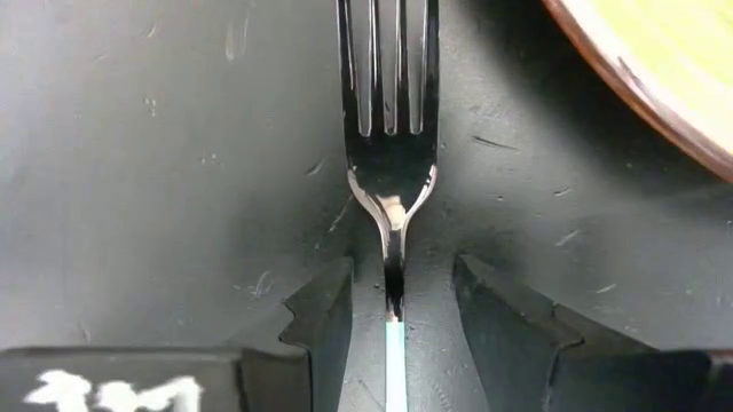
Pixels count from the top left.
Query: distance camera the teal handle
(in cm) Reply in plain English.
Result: The z-distance from the camera to the teal handle is 11.1 centimeters.
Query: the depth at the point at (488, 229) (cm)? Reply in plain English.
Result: Relative to the camera, the point at (488, 229) sits at a depth of 10.5 centimeters.
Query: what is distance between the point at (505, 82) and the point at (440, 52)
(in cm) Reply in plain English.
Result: Going straight from the point at (505, 82) to the point at (440, 52) covers 1.9 centimeters.
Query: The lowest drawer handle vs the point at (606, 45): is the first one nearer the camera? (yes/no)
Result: I'd need a view that shows the lowest drawer handle, and this one doesn't.
